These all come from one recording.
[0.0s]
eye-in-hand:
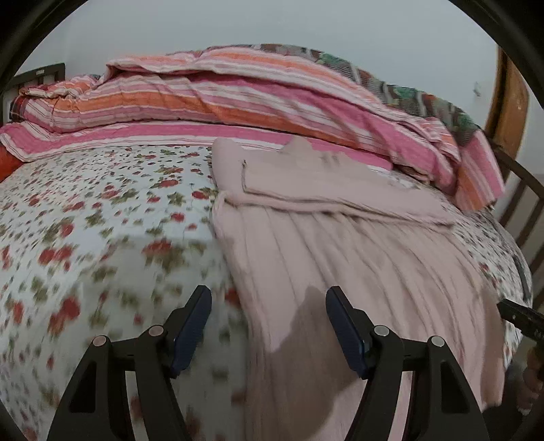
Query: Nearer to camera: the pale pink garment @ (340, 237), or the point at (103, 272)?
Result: point at (103, 272)
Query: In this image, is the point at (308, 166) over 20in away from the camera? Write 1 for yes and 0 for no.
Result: 0
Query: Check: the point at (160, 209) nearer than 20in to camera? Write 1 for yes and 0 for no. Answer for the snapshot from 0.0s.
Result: 1
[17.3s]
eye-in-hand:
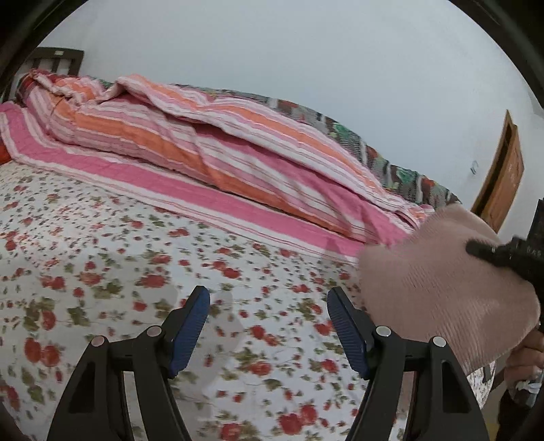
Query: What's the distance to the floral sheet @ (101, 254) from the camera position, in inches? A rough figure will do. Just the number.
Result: 7
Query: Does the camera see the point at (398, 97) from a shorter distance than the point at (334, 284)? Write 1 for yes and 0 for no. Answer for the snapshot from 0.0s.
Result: 0
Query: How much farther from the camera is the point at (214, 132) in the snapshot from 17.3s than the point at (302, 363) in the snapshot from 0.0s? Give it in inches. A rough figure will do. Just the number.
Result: 11
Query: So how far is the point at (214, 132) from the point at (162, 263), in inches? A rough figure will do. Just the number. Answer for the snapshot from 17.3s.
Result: 11
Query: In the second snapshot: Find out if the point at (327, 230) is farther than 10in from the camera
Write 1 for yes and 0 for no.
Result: 1
